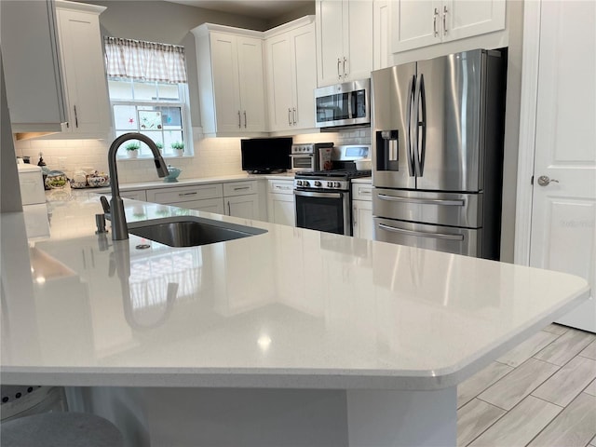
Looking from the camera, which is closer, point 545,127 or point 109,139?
point 545,127

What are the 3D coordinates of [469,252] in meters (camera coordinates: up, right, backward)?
(-0.20, 1.15, -3.01)

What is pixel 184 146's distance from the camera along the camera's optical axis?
5180 millimetres

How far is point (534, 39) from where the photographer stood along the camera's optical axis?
2730 millimetres

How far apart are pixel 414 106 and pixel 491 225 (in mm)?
971

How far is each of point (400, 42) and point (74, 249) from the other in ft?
9.40

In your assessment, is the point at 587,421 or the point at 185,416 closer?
the point at 185,416

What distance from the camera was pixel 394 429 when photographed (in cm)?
96

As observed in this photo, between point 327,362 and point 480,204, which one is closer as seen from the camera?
point 327,362

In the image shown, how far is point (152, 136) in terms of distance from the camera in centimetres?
500

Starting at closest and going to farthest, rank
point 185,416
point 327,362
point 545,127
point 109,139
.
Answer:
point 327,362, point 185,416, point 545,127, point 109,139

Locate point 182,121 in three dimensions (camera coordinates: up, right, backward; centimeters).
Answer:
(117, -133, -514)

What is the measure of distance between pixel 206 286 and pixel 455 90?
2.45 m

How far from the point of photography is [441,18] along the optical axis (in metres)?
3.13

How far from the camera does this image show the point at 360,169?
15.1ft

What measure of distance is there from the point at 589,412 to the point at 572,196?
129cm

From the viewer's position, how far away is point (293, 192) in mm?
4680

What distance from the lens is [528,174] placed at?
2875 millimetres

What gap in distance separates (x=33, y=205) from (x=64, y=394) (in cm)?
177

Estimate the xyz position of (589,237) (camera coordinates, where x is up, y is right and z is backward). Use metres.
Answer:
(-0.09, 1.73, -2.68)

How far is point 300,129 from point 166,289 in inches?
163

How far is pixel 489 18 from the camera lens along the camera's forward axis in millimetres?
2895

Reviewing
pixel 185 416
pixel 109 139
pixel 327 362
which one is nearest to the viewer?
pixel 327 362
